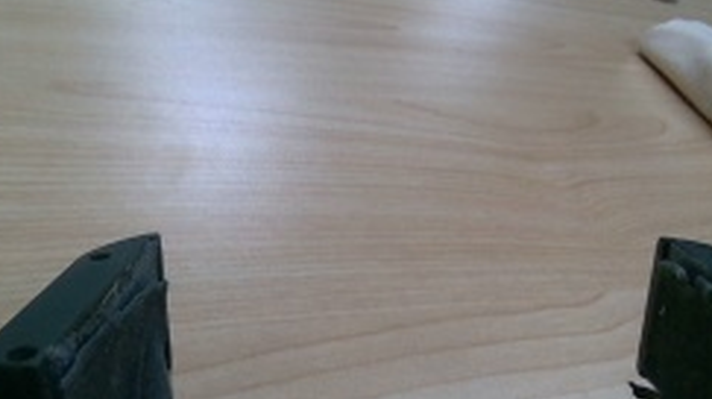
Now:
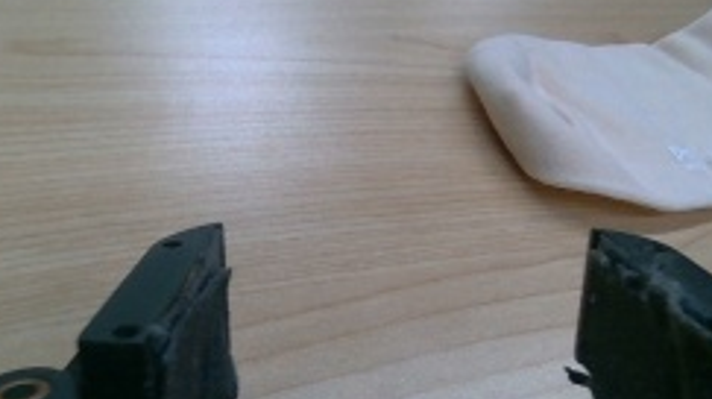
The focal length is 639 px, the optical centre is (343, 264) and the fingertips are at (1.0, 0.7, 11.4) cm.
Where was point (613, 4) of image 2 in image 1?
[588, 86]
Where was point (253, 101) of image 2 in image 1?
[271, 150]
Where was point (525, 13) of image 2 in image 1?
[513, 88]
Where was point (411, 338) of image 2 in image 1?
[417, 372]
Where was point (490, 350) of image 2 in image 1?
[489, 386]
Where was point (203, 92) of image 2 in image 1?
[226, 139]
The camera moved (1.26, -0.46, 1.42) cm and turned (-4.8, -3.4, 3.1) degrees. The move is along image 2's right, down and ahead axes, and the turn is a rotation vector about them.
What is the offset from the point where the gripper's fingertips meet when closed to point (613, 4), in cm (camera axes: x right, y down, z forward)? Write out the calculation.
In image 1: (588, 86)
Lens distortion: small
Without the rotation = (588, 86) rotated by (4.8, 3.4, -3.1) degrees = (628, 7)
Disparity in x = 628 - 613 = 15 px
Pixels from centre = 628 - 343 = 285 px
Depth = (focal length * move right - pixels from centre * move ahead) / disparity = (639 * 1.26 - 285 * 1.42) / 15 = (805.14 - 404.7) / 15 = 400.44 / 15 = 26.7 cm
Right of the camera: about 11.4 cm
Down from the camera: about -11.0 cm
From the fingertips = (right, down, depth) - fingertips = (11.4, -11.0, 26.7) - (1.0, 0.7, 11.4) = (10.4, -11.7, 15.3) cm
Between the fingers? no
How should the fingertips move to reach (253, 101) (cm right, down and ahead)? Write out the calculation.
In image 1: (271, 150)
Lens distortion: small
Without the rotation = (271, 150) rotated by (4.8, 3.4, -3.1) degrees = (301, 98)
Disparity in x = 301 - 253 = 48 px
Pixels from centre = 301 - 343 = -42 px
Depth = (focal length * move right - pixels from centre * move ahead) / disparity = (639 * 1.26 - (-42) * 1.42) / 48 = (805.14 - (-59.64)) / 48 = 864.78 / 48 = 18.0 cm
Right of the camera = (x - centre x) * depth / focal length = (253 - 343) * 18.0 / 639 = -2.5 cm
Down from the camera = (y - centre y) * depth / focal length = (101 - 264) * 18.0 / 639 = -4.6 cm
From the fingertips = (right, down, depth) - fingertips = (-2.5, -4.6, 18.0) - (1.0, 0.7, 11.4) = (-3.5, -5.3, 6.6) cm
Between the fingers? no
